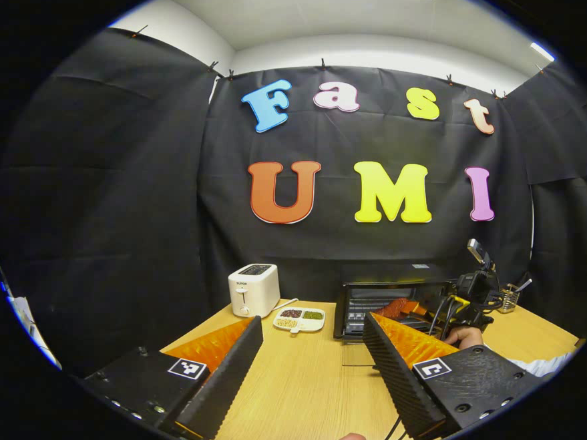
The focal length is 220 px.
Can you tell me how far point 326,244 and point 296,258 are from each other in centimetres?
13.2

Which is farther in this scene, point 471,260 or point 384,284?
point 471,260

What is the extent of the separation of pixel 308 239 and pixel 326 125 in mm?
581

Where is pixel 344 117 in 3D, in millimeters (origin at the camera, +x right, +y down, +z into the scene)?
(219, -534, 855)

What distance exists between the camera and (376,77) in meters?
0.841

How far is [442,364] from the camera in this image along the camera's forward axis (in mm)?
52

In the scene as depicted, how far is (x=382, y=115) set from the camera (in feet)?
2.695

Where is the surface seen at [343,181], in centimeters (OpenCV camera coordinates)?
(20.3, -17.8, 84.4)

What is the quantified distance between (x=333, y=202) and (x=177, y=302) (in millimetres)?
781

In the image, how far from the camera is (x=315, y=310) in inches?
24.29

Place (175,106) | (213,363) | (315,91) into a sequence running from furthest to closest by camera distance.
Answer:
(315,91) → (175,106) → (213,363)

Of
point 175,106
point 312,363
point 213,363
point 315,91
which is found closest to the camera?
point 213,363

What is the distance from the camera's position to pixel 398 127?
811 mm

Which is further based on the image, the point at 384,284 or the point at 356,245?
the point at 356,245

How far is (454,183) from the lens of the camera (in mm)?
723

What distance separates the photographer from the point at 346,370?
330 millimetres

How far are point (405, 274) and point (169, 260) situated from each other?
0.790 meters

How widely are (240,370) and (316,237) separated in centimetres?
75.3

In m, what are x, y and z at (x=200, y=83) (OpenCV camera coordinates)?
(-0.475, -0.753, 0.761)

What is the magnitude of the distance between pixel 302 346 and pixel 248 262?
49.5 cm

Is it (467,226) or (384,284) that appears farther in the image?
(467,226)

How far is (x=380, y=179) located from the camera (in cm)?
81.0

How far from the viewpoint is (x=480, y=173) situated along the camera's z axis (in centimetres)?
67.4
